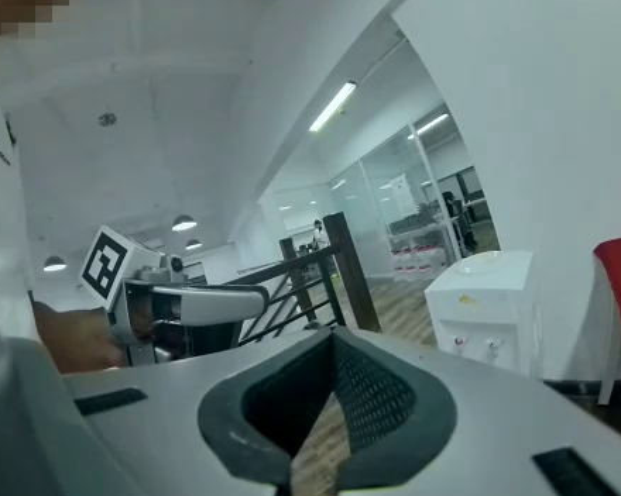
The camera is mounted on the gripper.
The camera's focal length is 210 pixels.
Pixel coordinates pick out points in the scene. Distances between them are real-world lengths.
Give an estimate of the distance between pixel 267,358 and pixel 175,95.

352 centimeters

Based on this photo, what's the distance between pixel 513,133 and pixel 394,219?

300 centimeters

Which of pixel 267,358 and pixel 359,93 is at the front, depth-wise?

pixel 267,358

